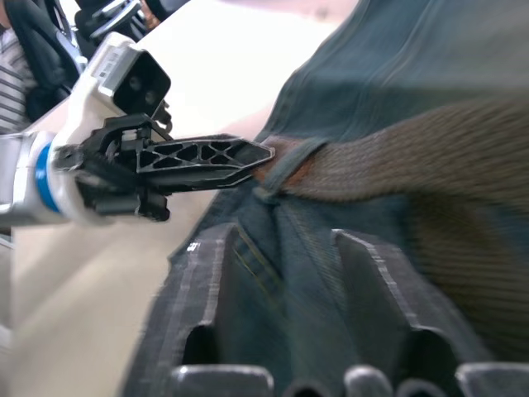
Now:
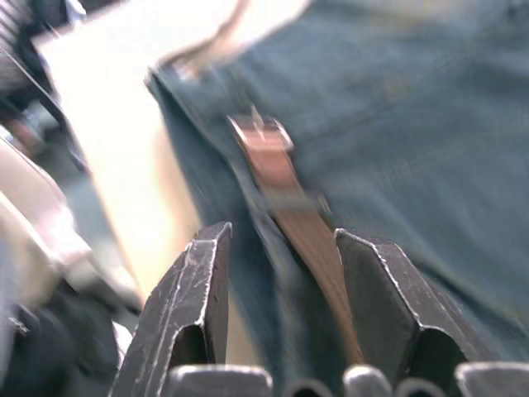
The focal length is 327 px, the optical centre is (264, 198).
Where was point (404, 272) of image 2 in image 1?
on the gripper
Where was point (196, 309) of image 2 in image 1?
on the gripper
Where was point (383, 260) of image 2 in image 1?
on the gripper
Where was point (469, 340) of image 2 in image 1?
on the gripper
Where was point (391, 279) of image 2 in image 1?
on the gripper
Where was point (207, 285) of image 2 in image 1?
on the gripper
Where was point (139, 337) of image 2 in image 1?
on the gripper
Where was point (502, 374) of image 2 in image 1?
on the gripper
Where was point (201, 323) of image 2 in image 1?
on the gripper
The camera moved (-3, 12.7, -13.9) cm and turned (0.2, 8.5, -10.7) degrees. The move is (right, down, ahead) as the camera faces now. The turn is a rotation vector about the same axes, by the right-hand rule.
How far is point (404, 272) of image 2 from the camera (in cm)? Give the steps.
In image 1: it moves with the camera, so can't triangulate
Depth ≈ 7.0 cm
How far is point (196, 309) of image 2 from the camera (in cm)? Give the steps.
In image 1: it moves with the camera, so can't triangulate
Depth ≈ 6.0 cm
